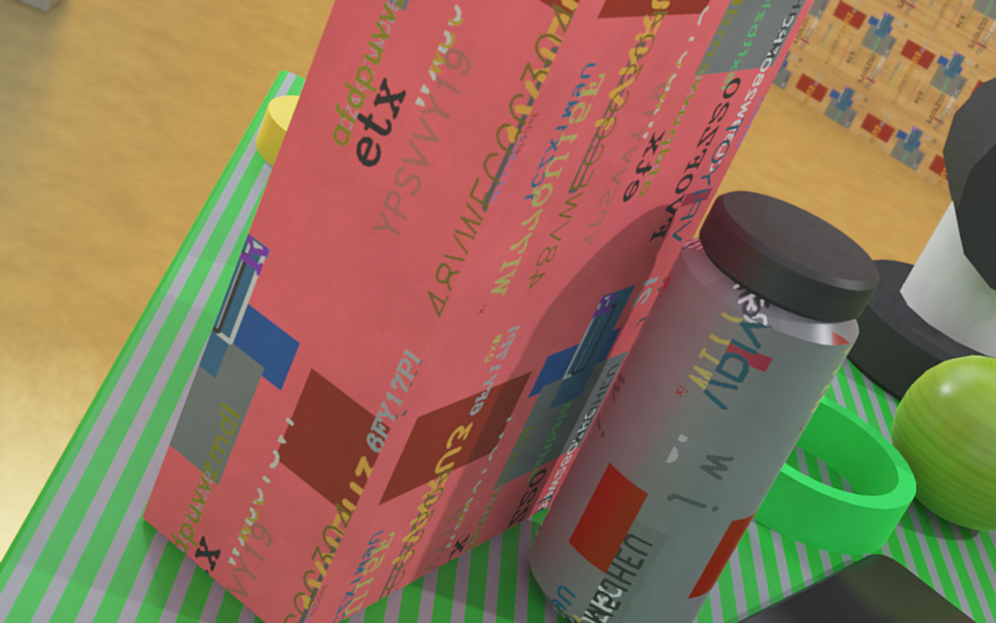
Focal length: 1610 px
camera distance difference the point at column 611, row 410 vs the point at column 383, row 229 - 9.0 cm
d(the jar at column 703, row 413, the point at column 185, row 503) - 15.7 cm
camera depth of the point at column 185, row 503 - 47.7 cm
the jar at column 703, row 413 depth - 48.5 cm
the point at column 177, row 505 depth estimate - 47.9 cm
the point at column 789, row 141 or the point at column 717, row 476 farther away - The point at column 789, row 141
camera-to-point at column 744, row 388 distance - 47.9 cm
point-to-point distance the point at column 717, row 476–the point at column 383, row 229 - 14.1 cm
